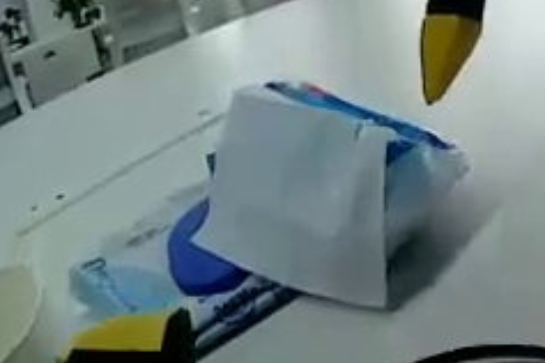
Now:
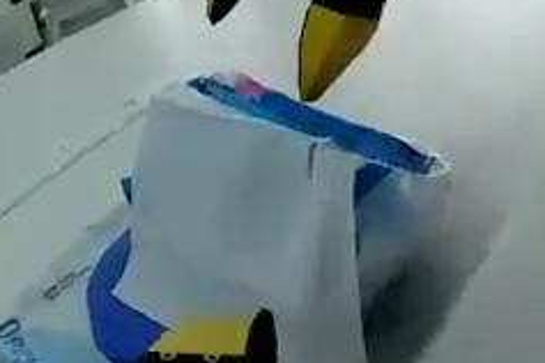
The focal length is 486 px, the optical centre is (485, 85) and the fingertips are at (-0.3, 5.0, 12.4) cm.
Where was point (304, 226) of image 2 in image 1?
[345, 184]
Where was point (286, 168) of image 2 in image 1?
[339, 139]
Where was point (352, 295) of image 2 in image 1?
[378, 234]
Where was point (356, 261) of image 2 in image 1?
[383, 209]
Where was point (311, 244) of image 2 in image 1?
[349, 196]
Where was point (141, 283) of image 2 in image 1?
[215, 232]
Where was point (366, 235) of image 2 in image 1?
[393, 191]
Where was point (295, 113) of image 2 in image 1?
[348, 110]
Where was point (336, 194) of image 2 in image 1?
[372, 160]
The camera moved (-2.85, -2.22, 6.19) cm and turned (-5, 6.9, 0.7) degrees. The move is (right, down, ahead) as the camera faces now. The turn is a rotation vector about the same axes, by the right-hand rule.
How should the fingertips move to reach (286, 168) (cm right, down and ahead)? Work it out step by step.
Match in image 1: (339, 139)
Lens distortion: large, but it mostly cancels out here
Without the rotation = (339, 139) rotated by (5, -6.9, -0.7) degrees = (274, 100)
Shift in y = 100 − 168 = -68 px
Pixels from centre = 100 − 85 = 15 px
Depth = (focal length × move down − pixels from centre × move ahead) ÷ shift = (486 × (-2.22) − 15 × 6.19) ÷ (-68) = (-1078.92 − 92.85) ÷ (-68) = -1171.77 ÷ (-68) = 17.2 cm
Right of the camera ≈ -7.6 cm
Down from the camera ≈ 3.2 cm
Offset = (right, down, depth) − fingertips = (-7.6, 3.2, 17.2) − (-0.3, 5.0, 12.4) = (-7.3, -1.8, 4.8) cm
Would closing now pinch that exact spot? no
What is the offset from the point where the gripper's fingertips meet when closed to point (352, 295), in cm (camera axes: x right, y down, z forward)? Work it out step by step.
Match in image 1: (378, 234)
Lens distortion: too large to triangulate
Estimated depth ≈ 14.2 cm
Right of the camera ≈ -4.3 cm
Down from the camera ≈ 6.7 cm
Offset = (right, down, depth) − fingertips = (-4.3, 6.7, 14.2) − (-0.3, 5.0, 12.4) = (-4.0, 1.7, 1.8) cm
Would closing now pinch that exact spot? no
